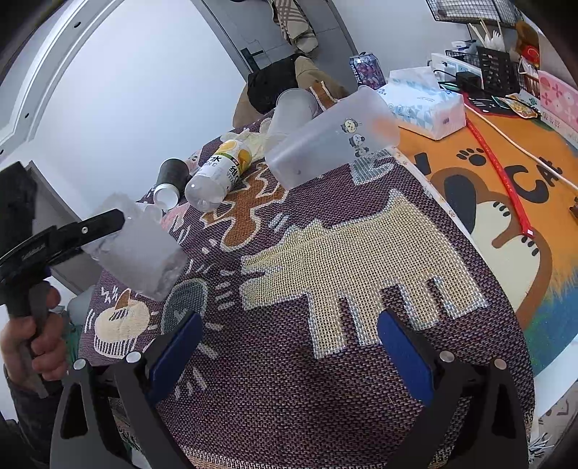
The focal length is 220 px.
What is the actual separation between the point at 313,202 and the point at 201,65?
5.781 ft

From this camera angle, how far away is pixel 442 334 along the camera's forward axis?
0.11 meters

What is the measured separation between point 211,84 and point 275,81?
0.92m

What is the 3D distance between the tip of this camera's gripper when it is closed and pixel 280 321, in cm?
4.5

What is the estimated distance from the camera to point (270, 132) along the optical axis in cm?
30.4

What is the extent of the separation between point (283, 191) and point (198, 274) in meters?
0.15

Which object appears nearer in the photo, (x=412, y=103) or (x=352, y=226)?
(x=352, y=226)

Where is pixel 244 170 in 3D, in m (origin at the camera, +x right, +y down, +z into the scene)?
(-0.078, -0.133, 0.366)

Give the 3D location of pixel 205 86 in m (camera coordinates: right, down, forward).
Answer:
(-0.648, -1.254, 1.296)

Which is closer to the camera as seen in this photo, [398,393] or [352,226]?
[398,393]

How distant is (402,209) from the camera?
17.3 centimetres

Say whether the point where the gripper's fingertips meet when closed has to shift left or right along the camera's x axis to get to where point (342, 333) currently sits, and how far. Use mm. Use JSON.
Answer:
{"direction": "right", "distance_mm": 35}

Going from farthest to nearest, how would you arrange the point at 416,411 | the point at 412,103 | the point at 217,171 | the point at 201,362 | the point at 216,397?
the point at 217,171 → the point at 412,103 → the point at 201,362 → the point at 216,397 → the point at 416,411

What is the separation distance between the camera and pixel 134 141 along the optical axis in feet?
4.93

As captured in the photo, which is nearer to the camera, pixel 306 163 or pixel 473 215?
pixel 473 215

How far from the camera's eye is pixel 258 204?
0.29m

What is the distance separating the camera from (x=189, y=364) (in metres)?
0.18

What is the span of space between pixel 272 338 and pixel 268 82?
1039mm

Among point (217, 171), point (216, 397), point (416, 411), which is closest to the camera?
point (416, 411)

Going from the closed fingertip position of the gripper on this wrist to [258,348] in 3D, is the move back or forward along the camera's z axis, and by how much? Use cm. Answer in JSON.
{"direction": "forward", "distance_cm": 3.1}

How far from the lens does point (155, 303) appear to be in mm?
259

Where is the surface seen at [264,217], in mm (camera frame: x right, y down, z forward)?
(-30, -36, 265)

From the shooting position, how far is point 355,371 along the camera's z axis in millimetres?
119

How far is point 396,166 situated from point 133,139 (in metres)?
2.20

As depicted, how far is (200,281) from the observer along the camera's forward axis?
9.53 inches

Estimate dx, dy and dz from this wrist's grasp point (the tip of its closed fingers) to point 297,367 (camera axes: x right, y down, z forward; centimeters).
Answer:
(0.5, 4.6, 0.8)

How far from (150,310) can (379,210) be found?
308mm
